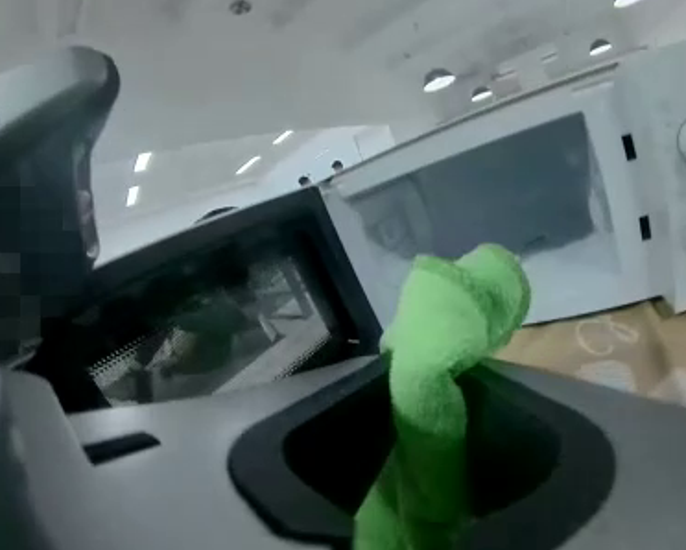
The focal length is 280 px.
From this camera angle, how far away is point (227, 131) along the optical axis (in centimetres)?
309.8

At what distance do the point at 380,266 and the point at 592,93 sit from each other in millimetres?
318

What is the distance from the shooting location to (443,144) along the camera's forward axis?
0.756 ft

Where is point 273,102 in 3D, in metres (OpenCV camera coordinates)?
(-1.052, -2.262, 3.380)

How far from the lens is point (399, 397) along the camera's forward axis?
0.095 meters

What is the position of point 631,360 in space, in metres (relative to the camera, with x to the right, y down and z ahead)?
(0.243, 0.093, 0.162)

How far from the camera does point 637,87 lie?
0.326 ft

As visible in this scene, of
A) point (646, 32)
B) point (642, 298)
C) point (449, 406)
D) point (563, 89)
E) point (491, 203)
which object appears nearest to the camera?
point (449, 406)

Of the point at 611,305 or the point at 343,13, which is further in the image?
the point at 343,13

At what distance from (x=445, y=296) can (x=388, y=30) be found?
4855 millimetres

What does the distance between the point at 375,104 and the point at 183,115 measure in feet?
10.887

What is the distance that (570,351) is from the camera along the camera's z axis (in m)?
0.218

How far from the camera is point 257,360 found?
291 millimetres

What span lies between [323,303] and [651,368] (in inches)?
13.40

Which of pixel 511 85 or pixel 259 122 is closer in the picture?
pixel 259 122

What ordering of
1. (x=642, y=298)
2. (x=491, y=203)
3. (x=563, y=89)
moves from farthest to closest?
(x=491, y=203) → (x=642, y=298) → (x=563, y=89)

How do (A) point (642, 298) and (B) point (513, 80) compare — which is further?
(B) point (513, 80)

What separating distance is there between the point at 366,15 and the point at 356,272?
14.212 ft

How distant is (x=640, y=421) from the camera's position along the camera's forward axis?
0.131ft

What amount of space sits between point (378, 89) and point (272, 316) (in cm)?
549.2

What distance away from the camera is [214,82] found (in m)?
2.858

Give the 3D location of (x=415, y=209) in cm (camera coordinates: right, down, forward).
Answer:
(13.7, -12.5, 50.9)

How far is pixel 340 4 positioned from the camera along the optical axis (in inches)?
102.77
